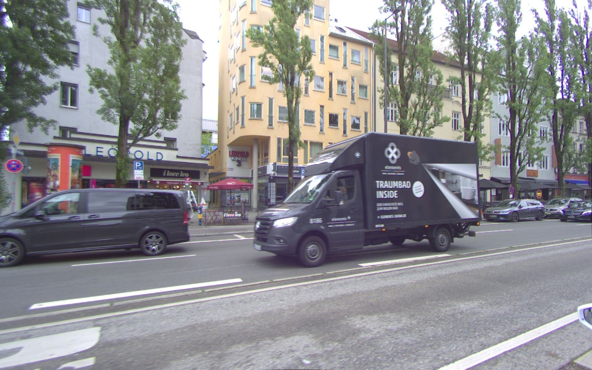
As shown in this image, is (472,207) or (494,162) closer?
(472,207)

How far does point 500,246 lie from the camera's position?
8.55 meters

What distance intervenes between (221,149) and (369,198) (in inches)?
1037

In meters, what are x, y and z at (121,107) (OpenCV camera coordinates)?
(-8.76, -3.81, 15.04)

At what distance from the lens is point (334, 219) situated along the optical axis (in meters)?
7.08

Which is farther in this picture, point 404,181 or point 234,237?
point 234,237

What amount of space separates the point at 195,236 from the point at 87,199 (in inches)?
121

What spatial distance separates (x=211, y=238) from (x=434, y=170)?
8358 mm

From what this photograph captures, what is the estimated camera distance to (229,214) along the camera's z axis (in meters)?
17.0

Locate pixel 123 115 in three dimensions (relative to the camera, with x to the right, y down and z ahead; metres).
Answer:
(-8.79, -3.48, 15.30)

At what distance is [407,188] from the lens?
8.18m

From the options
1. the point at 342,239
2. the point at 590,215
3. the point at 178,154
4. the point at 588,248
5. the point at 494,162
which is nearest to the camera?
the point at 342,239

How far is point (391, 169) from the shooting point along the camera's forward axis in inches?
316

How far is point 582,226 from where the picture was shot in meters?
14.8

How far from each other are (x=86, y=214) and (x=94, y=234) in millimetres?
543

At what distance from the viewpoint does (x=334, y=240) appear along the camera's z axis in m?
7.23

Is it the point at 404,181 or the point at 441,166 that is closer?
the point at 404,181

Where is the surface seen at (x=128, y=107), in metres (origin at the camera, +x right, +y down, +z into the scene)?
(-8.29, -3.77, 14.85)

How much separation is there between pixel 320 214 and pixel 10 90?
1534cm

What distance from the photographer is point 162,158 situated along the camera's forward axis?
82.1ft

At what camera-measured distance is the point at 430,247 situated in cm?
903

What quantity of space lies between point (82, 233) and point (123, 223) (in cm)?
96

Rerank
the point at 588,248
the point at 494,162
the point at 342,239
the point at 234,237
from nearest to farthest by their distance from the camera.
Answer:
1. the point at 342,239
2. the point at 588,248
3. the point at 234,237
4. the point at 494,162
